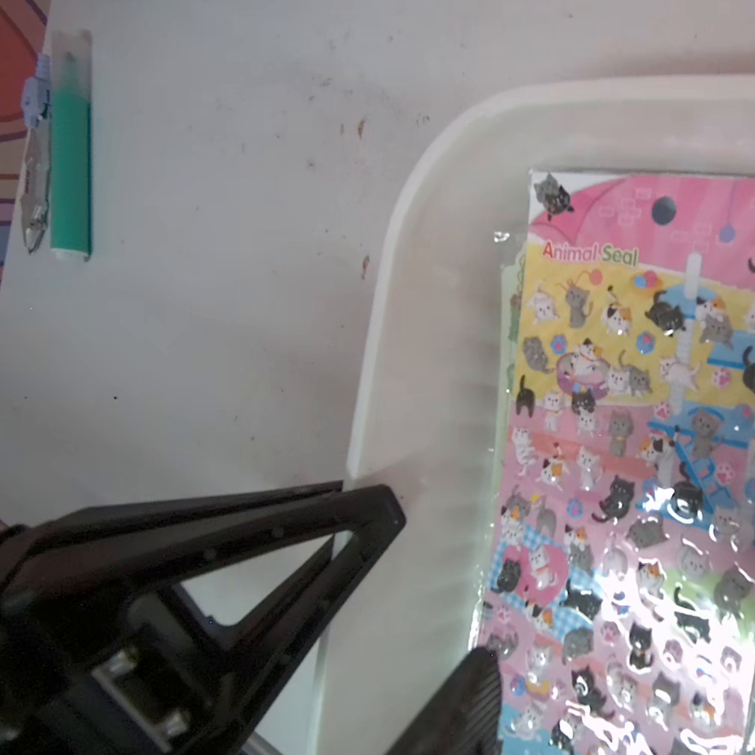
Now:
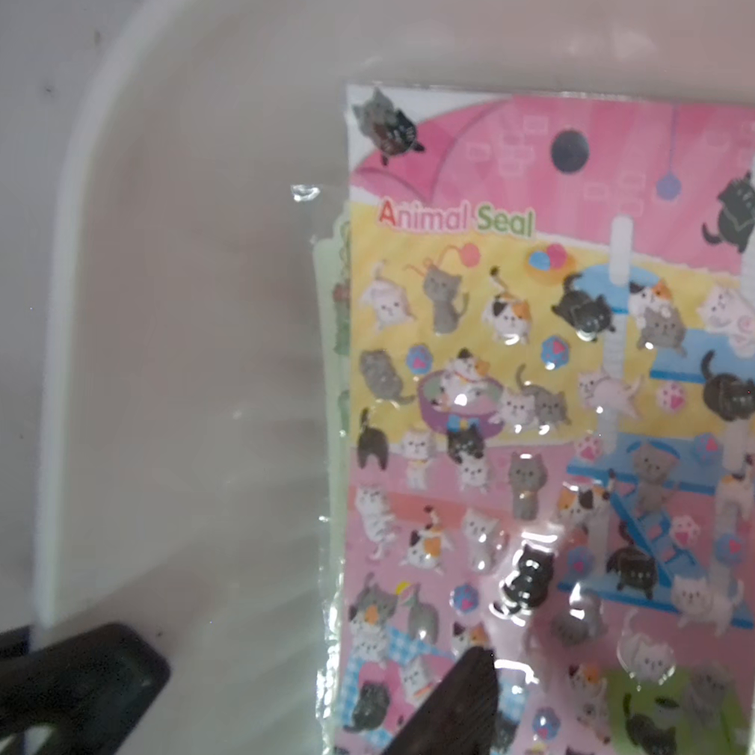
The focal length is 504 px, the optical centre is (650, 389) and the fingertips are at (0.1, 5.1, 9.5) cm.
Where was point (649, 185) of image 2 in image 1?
[714, 233]
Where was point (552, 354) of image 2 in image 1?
[643, 344]
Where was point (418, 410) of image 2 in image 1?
[556, 378]
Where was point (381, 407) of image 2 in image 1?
[533, 375]
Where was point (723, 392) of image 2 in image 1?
out of view
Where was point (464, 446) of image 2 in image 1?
[582, 403]
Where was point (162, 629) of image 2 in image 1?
[404, 494]
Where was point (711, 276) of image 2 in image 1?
[752, 294]
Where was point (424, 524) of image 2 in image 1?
[552, 454]
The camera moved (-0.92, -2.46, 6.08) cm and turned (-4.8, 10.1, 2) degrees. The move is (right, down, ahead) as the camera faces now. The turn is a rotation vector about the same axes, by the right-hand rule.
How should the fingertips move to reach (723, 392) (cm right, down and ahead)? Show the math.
In image 1: out of view, so can't triangulate
Depth by eye ≈ 10.5 cm
Right of the camera = (x − centre x) × depth / focal length = (723 − 650) × 10.5 / 504 = 1.5 cm
Down from the camera = (y − centre y) × depth / focal length = (392 − 389) × 10.5 / 504 = 0.1 cm
From the fingertips = (right, down, depth) − fingertips = (1.5, 0.1, 10.5) − (0.1, 5.1, 9.5) = (1.4, -5.0, 1.0) cm
Between the fingers? no
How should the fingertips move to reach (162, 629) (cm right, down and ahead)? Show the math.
In image 1: (404, 494)
Lens distortion: small
Corrected for the turn = (404, 494) rotated by (4.8, -10.1, -2) degrees = (291, 470)
Disparity in y = 470 − 629 = -159 px
Pixels from centre = 470 − 389 = 81 px
Depth = (focal length × move down − pixels from centre × move ahead) / disparity = (504 × (-2.46) − 81 × 6.08) / (-159) = (-1239.84 − 492.48) / (-159) = -1732.32 / (-159) = 10.9 cm
Right of the camera ≈ -10.6 cm
Down from the camera ≈ 4.9 cm
From the fingertips = (right, down, depth) − fingertips = (-10.6, 4.9, 10.9) − (0.1, 5.1, 9.5) = (-10.7, -0.2, 1.4) cm
Between the fingers? no
